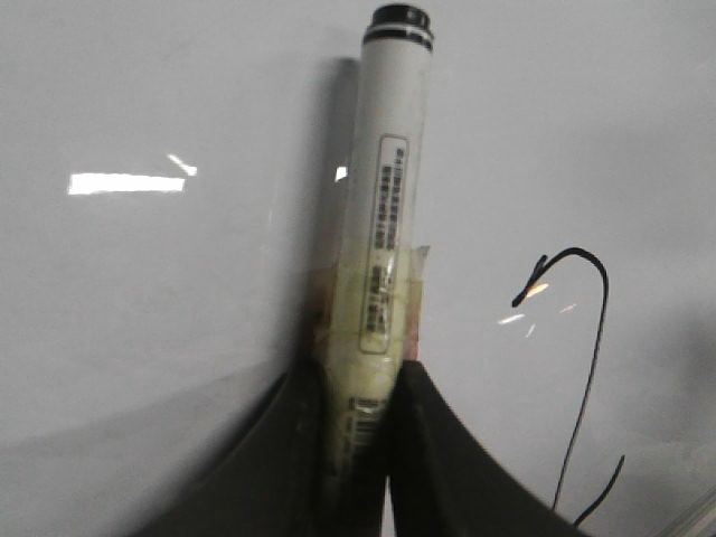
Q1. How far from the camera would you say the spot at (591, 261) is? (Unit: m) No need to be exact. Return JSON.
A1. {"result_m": 0.18}

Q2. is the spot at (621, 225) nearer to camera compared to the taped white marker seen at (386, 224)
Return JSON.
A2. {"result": false}

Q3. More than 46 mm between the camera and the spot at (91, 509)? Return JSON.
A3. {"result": true}

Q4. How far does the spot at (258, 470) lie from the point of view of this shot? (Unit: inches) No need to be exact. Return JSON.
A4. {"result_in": 3}

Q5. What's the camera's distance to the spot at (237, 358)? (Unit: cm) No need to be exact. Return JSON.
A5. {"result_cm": 11}

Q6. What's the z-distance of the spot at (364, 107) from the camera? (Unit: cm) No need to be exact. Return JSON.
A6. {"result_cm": 10}

